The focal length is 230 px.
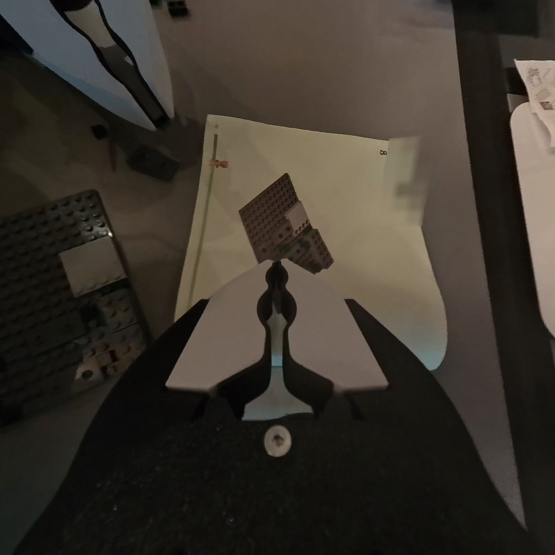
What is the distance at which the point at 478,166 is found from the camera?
20.8 centimetres

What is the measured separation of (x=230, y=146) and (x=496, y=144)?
24.2cm

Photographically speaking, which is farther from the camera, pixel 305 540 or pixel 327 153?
pixel 327 153

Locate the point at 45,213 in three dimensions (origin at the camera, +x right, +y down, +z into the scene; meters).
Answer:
(-0.160, -0.044, 0.161)

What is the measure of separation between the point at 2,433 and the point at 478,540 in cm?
22.6

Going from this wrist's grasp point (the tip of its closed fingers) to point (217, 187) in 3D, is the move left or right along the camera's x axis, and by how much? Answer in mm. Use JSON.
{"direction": "left", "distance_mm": 46}

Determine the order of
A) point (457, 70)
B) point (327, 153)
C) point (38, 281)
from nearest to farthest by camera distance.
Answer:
point (38, 281), point (327, 153), point (457, 70)

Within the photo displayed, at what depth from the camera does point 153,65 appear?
13.0 centimetres

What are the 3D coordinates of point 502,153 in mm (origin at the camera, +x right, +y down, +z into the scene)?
(206, -114, 213)

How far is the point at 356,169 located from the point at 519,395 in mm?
215

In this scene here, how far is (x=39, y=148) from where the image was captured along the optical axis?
170 millimetres

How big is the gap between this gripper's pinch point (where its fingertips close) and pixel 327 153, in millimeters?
116

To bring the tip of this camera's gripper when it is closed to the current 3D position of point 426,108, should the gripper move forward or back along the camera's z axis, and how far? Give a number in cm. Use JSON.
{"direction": "forward", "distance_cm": 6.9}

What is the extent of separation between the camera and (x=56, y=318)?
0.488ft

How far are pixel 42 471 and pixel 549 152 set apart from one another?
45.9cm

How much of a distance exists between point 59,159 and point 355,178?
0.23 m

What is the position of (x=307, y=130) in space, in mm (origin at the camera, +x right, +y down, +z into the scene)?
(25, -124, 197)

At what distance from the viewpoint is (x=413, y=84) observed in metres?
0.22

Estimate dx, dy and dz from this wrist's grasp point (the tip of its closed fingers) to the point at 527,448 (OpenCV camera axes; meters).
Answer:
(0.182, 0.133, 0.026)

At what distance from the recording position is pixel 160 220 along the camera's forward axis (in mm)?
171

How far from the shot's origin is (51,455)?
139 mm

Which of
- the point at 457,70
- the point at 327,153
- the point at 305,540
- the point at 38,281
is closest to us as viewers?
the point at 305,540

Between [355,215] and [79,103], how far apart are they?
0.756 feet

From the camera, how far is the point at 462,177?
0.20 meters

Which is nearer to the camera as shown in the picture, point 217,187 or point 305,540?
point 305,540

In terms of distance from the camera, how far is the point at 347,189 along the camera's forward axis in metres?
0.19

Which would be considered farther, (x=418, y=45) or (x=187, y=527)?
(x=418, y=45)
